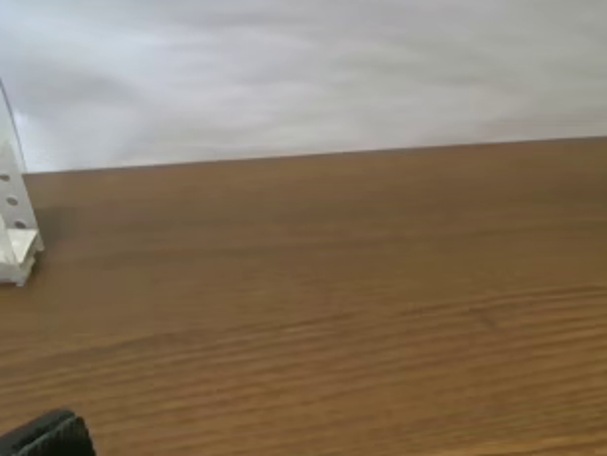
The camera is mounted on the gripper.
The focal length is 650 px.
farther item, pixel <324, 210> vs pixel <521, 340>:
pixel <324, 210>
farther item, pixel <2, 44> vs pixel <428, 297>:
pixel <2, 44>
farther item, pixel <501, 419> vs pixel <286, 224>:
pixel <286, 224>
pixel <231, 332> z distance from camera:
0.41 metres
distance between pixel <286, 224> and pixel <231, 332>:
0.14 metres
